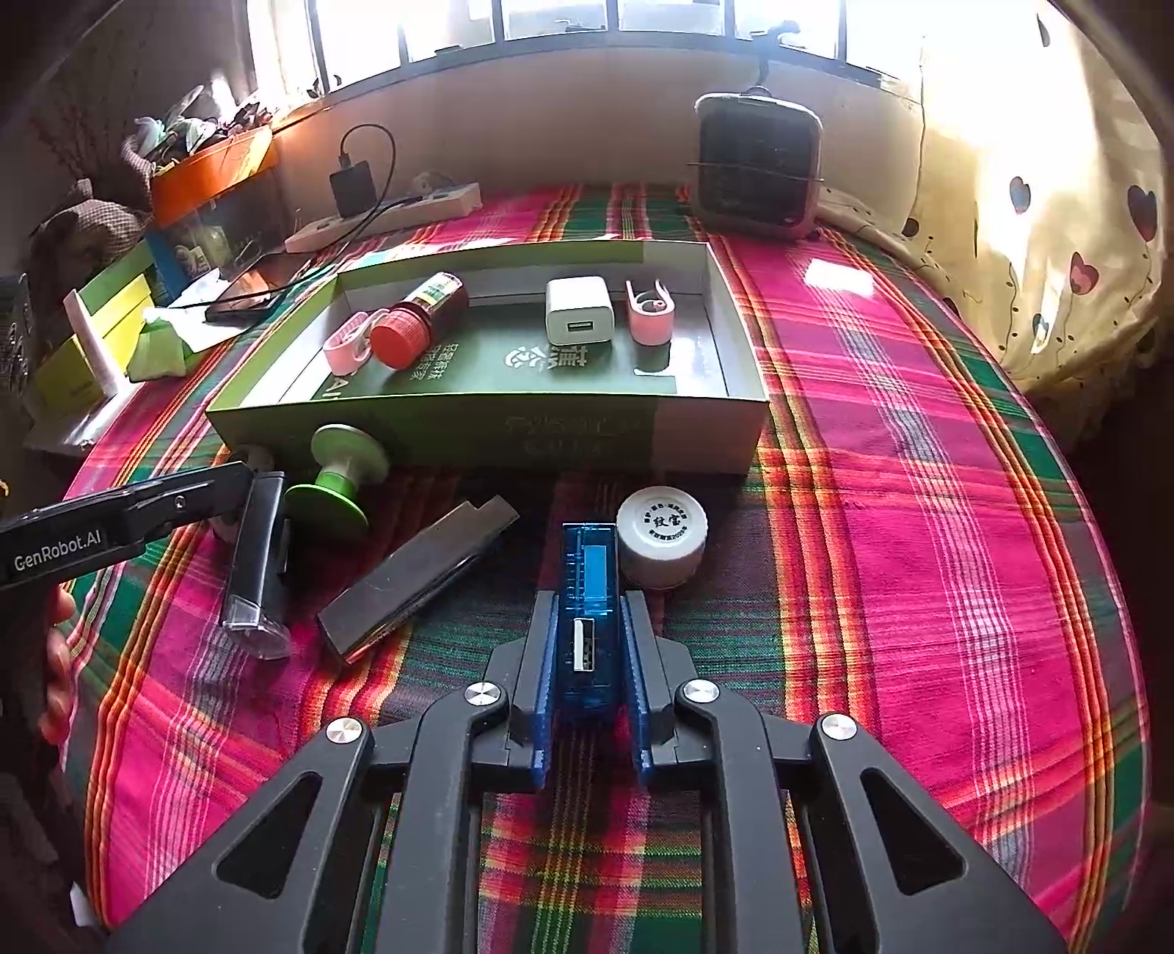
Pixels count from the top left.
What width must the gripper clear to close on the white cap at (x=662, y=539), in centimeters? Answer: That'd be about 2.5 cm.
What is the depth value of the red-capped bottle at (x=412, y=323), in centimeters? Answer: It's 19.8 cm away.
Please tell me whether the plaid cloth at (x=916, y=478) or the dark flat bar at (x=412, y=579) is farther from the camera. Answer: The farther one is the plaid cloth.
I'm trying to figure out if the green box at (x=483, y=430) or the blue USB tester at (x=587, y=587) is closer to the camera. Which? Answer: The nearer one is the blue USB tester.
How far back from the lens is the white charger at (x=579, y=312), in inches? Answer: Close to 8.0 in.
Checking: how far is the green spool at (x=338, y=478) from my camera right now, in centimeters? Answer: I'd estimate 14.1 cm.
